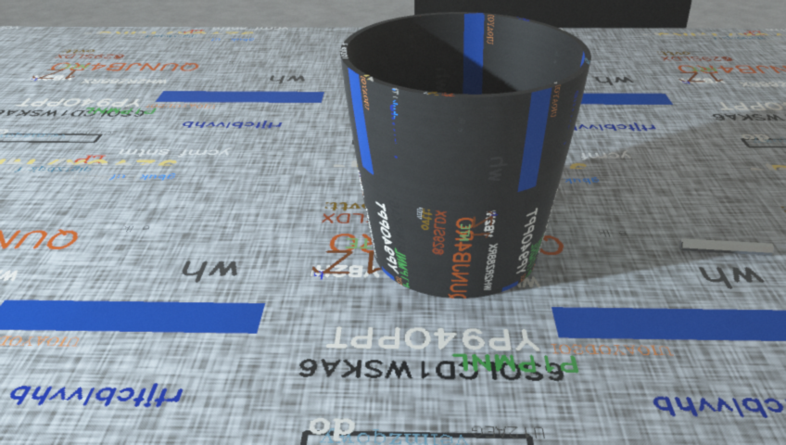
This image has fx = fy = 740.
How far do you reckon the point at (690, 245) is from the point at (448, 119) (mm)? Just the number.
143

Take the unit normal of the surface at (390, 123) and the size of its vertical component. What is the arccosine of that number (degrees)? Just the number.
84

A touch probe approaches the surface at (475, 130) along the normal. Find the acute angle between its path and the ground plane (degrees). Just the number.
5

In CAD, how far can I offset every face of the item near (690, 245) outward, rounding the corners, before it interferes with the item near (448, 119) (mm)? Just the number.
62

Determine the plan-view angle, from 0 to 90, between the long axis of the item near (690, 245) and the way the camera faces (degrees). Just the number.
83

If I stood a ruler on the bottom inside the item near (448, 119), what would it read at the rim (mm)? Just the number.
89

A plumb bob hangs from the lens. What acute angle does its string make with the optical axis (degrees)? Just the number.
58

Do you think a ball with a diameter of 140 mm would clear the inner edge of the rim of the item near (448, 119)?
No.

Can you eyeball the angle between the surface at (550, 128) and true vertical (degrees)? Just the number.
6

